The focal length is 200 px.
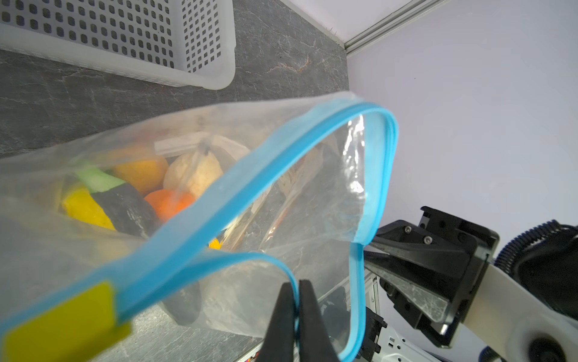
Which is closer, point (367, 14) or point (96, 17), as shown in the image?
point (96, 17)

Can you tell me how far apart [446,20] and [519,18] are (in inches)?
5.89

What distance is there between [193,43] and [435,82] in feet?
2.090

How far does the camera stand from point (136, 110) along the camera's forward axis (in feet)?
0.924

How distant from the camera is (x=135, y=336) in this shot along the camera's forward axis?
264 mm

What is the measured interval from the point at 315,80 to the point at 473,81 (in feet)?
1.365

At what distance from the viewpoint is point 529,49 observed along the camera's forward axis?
18.39 inches

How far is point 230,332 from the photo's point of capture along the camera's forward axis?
0.352 metres

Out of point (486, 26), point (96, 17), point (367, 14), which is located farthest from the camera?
point (367, 14)

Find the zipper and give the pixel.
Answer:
(265, 171)

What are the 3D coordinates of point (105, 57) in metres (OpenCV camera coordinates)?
(-0.170, -0.103, 0.184)

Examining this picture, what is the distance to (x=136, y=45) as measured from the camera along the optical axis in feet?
0.925

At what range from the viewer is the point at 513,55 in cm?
48.4

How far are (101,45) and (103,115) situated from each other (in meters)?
0.081

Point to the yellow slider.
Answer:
(63, 326)

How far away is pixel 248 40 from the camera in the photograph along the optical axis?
0.424 meters

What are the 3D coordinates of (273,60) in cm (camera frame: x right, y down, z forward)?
(-4.4, -25.6, 47.1)

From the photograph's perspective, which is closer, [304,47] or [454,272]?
[454,272]

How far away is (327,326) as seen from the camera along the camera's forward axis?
0.678 ft
